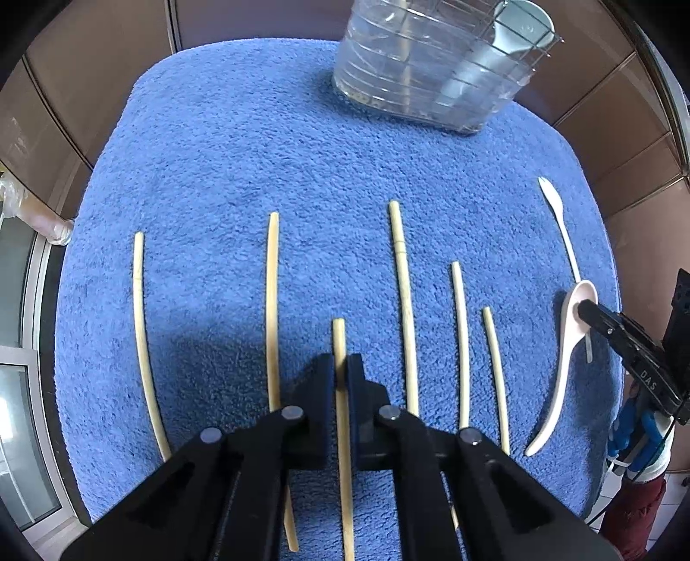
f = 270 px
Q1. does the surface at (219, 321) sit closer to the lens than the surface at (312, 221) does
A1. Yes

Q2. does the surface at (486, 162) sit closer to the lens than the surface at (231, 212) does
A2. No

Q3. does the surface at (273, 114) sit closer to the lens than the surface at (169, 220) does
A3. No

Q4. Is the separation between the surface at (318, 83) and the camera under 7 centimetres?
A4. No

